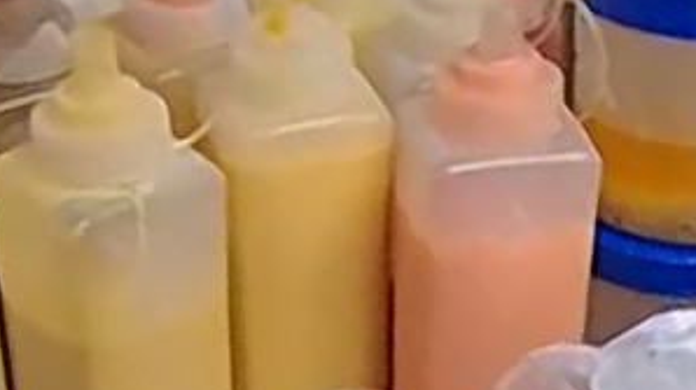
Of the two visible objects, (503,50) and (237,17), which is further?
(237,17)

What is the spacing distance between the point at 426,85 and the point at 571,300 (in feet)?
0.381

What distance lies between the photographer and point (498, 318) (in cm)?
68.9

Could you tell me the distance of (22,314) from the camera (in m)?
0.620

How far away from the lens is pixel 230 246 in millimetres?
669

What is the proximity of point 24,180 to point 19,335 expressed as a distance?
68 millimetres

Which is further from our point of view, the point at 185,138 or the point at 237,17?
the point at 237,17

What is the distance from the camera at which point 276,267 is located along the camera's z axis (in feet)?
2.235

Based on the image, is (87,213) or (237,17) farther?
(237,17)

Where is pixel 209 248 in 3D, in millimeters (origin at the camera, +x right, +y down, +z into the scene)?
(-58, 23, 634)

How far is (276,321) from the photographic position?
2.264ft

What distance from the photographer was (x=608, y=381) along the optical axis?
545 mm

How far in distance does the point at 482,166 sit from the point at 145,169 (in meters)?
0.140

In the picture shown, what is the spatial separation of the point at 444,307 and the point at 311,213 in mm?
76

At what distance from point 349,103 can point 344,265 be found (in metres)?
0.076

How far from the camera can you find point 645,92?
660 mm

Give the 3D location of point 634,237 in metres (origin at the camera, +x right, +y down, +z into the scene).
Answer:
(0.132, 0.019, 0.696)

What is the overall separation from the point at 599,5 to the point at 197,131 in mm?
175

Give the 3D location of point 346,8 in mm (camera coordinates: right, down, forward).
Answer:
(-1, -96, 782)

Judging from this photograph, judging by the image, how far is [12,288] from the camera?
24.02 inches

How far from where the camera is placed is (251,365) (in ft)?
2.296
